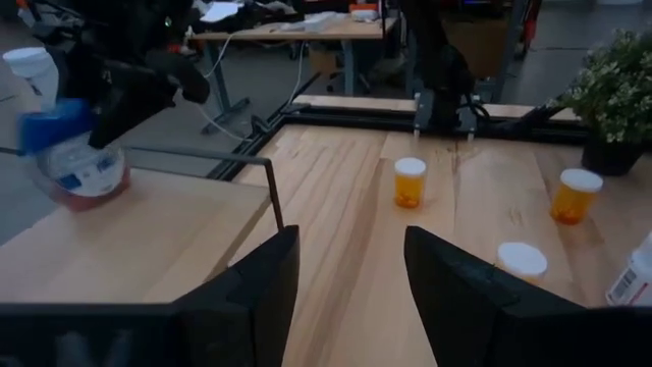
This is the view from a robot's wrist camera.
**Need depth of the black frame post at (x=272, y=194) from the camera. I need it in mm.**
About 317 millimetres from the camera.

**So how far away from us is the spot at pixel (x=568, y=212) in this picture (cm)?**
Depth: 45.3 centimetres.

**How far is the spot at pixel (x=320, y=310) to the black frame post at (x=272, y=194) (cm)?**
Looks like 15.3 centimetres.

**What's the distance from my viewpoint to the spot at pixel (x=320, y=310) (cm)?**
The spot at pixel (x=320, y=310) sits about 37.6 centimetres away.

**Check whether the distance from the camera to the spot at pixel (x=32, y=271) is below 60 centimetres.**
Yes

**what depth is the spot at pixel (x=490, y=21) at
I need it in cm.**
Close to 250.9 centimetres.

